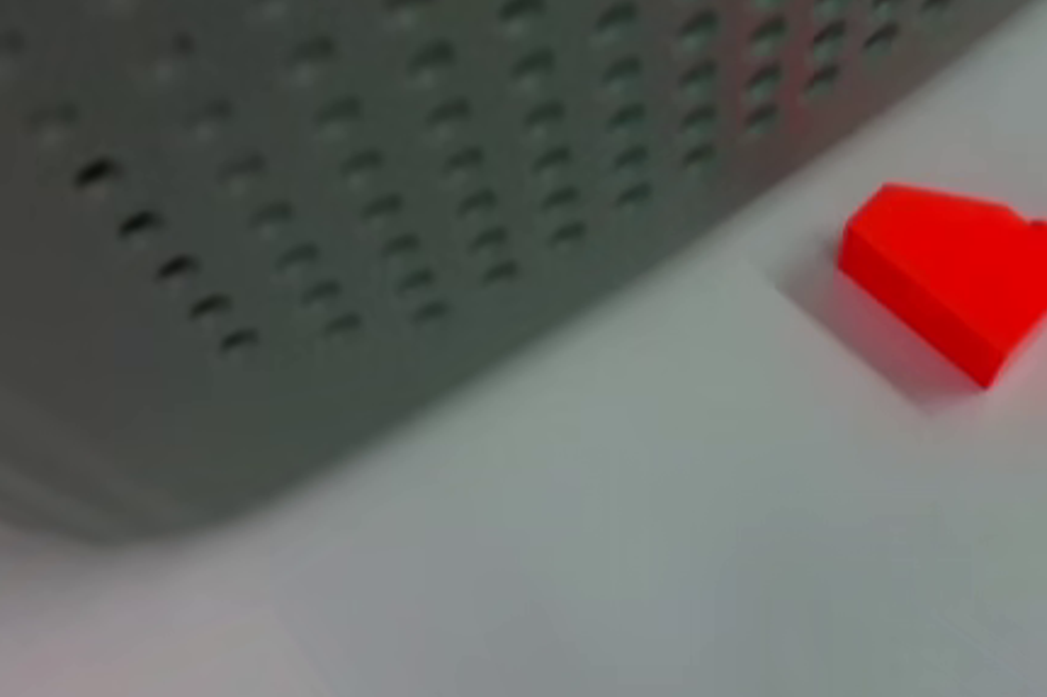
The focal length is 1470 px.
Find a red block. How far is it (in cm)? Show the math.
Position in the image: (970, 273)
Edges: (881, 192), (1039, 324)
Apparent size = √((1039 − 881)² + (324 − 192)²) = 206 px
Real size ≈ 3.1 cm
Depth = focal length × real size ÷ apparent size = 1470 × 3.1 ÷ 206 = 22.1 cm
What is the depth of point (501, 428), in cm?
22.6
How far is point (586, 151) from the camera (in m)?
0.176
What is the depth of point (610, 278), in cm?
21.4
